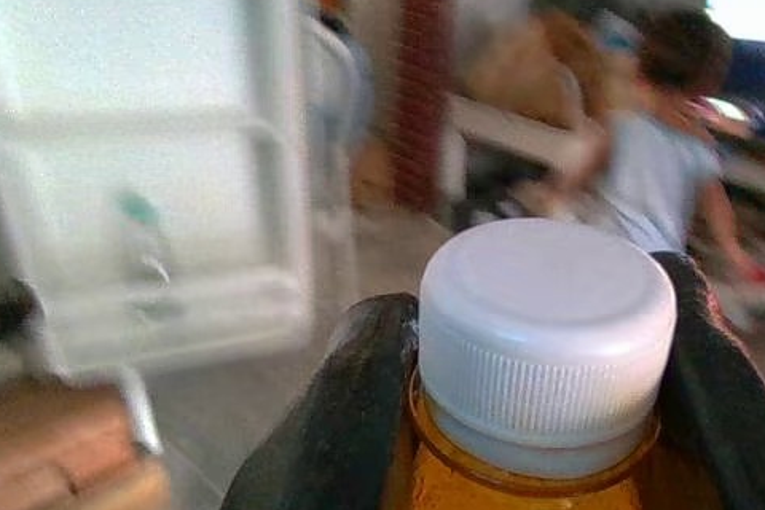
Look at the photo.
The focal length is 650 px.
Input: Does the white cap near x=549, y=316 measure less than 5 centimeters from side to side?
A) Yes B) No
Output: A
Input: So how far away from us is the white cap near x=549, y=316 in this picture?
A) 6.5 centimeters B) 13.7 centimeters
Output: A
